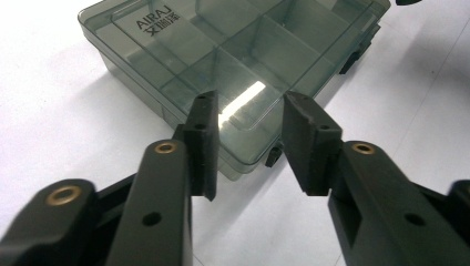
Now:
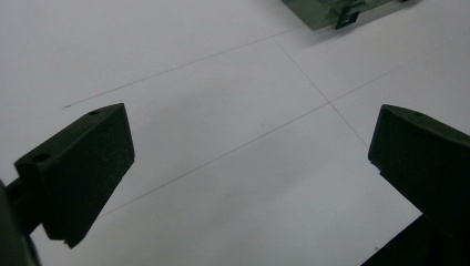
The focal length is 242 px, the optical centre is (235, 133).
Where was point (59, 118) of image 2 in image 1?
out of view
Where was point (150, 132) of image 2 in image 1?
out of view
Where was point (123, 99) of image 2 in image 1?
out of view
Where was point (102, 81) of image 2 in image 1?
out of view
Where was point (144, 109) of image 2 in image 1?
out of view
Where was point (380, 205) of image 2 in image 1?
out of view
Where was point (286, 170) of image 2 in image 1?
out of view
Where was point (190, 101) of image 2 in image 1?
out of view
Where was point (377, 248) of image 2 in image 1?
out of view
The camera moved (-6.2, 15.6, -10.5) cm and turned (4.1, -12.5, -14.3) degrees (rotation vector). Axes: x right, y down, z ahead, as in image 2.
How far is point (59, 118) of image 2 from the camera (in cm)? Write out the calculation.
Same point in image 1: out of view, so can't triangulate
Estimated depth ≈ 17.9 cm
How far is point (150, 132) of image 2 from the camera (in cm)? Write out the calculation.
Same point in image 1: out of view, so can't triangulate
Estimated depth ≈ 18.1 cm
